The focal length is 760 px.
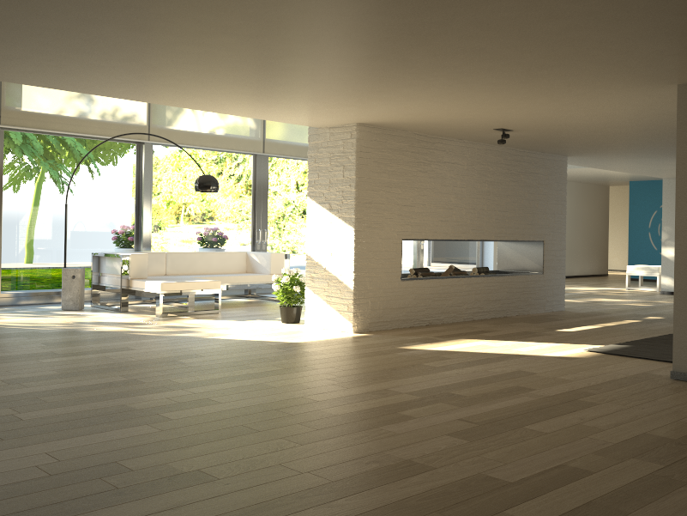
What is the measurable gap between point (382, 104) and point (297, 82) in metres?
1.01

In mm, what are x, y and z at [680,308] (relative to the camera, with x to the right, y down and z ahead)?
(2219, 333, 4979)

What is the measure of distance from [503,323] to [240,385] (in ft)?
13.8

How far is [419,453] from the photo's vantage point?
3.25 m

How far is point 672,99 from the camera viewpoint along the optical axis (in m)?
5.49

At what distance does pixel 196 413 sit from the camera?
154 inches

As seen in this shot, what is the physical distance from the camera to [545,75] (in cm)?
479

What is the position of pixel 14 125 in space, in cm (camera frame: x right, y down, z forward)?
(-381, -153, 883)

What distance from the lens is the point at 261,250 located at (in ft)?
37.3

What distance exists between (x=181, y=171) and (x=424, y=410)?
7209 mm

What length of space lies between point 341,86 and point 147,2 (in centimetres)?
206

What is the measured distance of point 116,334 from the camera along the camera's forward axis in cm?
678

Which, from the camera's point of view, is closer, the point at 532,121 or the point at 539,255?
the point at 532,121

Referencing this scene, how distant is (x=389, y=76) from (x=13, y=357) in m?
3.31

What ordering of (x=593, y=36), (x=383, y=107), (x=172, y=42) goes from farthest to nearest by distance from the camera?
(x=383, y=107) → (x=172, y=42) → (x=593, y=36)

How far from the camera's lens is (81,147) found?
9.54 meters

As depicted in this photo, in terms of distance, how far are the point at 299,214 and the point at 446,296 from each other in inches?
174

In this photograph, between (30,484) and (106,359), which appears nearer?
(30,484)

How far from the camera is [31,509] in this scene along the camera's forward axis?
255 centimetres

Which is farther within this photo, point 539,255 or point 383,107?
point 539,255

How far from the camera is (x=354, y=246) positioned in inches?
278

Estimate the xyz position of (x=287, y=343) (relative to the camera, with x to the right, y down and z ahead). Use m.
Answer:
(-0.46, 0.71, 6.37)

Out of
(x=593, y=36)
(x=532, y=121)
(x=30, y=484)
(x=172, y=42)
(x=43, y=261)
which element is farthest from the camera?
(x=43, y=261)
